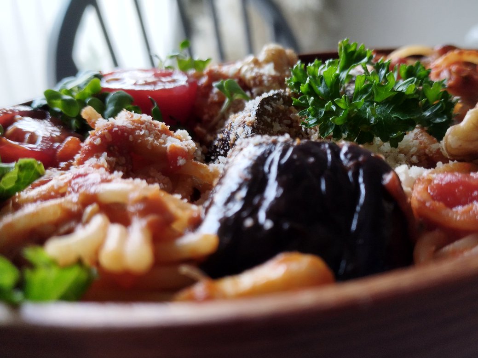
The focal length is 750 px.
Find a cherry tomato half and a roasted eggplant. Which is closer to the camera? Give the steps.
Cherry tomato half: at (158, 90), depth ≈ 21.6 cm
Roasted eggplant: at (308, 207), depth ≈ 14.0 cm
Comparison: 14.0 < 21.6
Closer to the camera: roasted eggplant
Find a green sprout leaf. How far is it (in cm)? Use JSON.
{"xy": [53, 278], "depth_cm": 11.8}
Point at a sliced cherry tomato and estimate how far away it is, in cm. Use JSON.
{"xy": [467, 201], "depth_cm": 15.7}
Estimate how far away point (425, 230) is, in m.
0.155
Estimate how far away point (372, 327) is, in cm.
11.1
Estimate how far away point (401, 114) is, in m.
0.186
